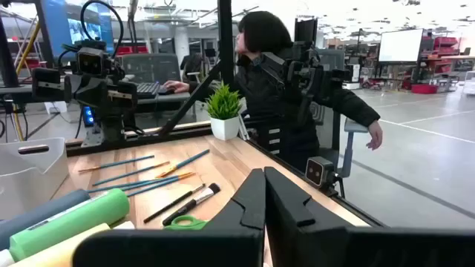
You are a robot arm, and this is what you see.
the white bin @ (35, 171) depth from viewpoint (mm): 388
the white bin @ (35, 171) L/R: left
